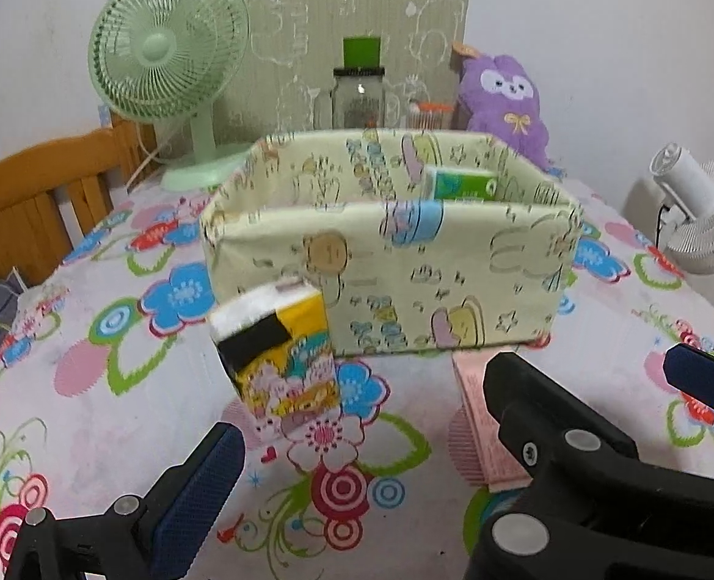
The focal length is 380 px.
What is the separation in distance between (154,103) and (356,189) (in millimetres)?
303

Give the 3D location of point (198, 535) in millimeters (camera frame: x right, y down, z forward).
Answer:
(-42, 60, 74)

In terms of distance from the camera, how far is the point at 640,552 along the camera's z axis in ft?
0.101

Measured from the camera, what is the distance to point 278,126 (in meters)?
0.615

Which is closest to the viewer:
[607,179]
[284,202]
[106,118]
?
[284,202]

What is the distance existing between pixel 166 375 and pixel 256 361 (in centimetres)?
10.6

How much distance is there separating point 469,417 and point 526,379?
111 millimetres

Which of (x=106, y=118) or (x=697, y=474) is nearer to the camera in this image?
(x=697, y=474)

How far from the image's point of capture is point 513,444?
0.073m

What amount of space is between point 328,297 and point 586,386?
16.3cm

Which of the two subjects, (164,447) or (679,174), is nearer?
(164,447)

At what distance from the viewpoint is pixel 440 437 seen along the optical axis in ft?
0.582

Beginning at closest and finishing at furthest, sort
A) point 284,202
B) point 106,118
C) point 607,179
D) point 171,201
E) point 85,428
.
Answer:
point 85,428 < point 284,202 < point 171,201 < point 106,118 < point 607,179

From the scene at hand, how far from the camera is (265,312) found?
15.0 centimetres

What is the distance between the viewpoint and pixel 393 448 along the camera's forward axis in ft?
0.570

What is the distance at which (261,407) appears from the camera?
6.55 inches

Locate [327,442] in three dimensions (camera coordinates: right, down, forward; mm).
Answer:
(-16, 76, 179)

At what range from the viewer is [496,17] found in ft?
1.622

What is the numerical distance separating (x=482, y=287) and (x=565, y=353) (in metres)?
0.085

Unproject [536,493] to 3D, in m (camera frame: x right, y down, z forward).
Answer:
(0.029, 0.034, 0.051)

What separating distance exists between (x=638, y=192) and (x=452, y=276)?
81.8 centimetres

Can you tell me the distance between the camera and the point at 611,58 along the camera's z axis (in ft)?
1.671

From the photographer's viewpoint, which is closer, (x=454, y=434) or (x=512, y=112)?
(x=454, y=434)
